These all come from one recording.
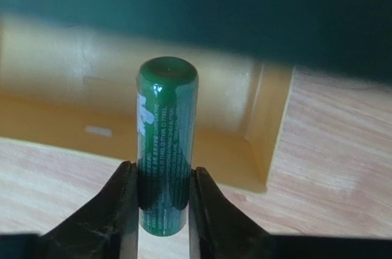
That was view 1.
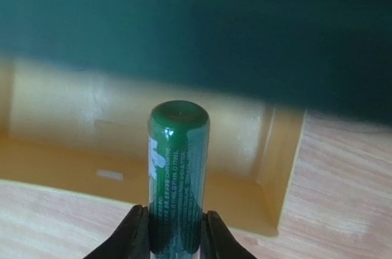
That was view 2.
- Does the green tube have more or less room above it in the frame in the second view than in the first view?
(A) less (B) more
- (B)
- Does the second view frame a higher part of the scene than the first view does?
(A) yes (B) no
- (A)
